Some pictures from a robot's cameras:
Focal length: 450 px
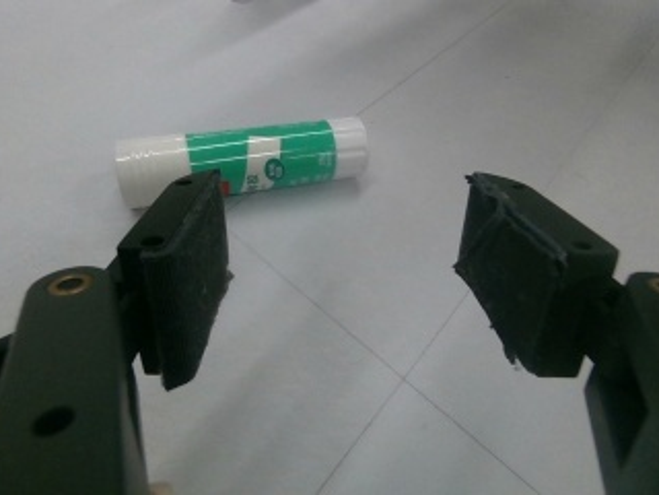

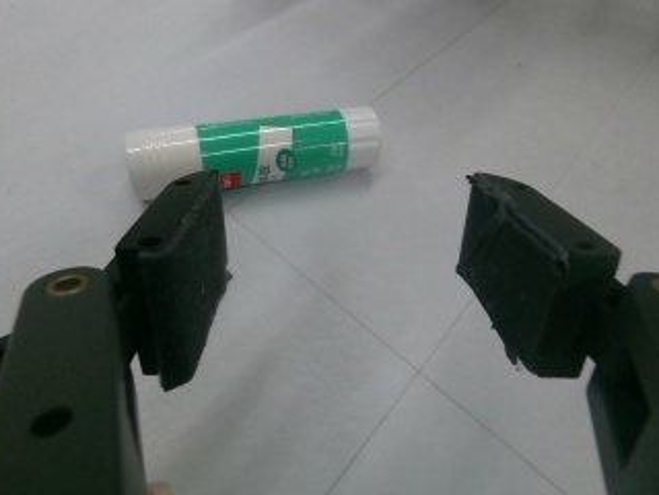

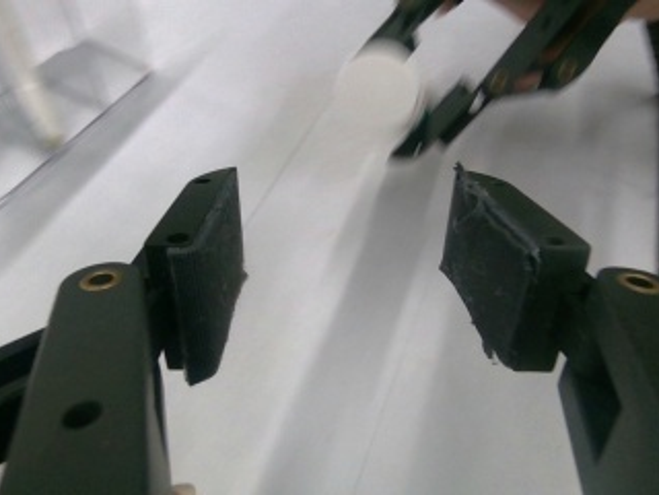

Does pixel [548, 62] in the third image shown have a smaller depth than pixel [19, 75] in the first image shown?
yes
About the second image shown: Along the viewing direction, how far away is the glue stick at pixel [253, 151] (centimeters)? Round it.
about 16 centimeters
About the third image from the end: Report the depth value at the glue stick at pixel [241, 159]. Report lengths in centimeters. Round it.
about 17 centimeters
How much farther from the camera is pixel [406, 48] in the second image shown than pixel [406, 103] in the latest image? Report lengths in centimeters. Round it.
8 centimeters
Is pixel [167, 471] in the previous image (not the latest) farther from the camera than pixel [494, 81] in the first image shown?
no
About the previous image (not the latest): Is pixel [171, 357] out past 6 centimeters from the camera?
yes
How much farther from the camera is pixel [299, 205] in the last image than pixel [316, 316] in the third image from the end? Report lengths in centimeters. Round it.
7 centimeters
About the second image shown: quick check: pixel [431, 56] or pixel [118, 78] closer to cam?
pixel [118, 78]
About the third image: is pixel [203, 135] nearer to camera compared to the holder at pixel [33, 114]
no
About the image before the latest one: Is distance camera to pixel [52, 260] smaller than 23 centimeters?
yes
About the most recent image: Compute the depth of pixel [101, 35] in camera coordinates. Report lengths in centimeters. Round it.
about 28 centimeters
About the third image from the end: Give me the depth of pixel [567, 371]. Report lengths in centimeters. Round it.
about 9 centimeters
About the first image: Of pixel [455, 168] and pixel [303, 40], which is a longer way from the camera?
pixel [303, 40]
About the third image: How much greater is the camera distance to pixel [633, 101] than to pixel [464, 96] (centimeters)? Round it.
about 15 centimeters
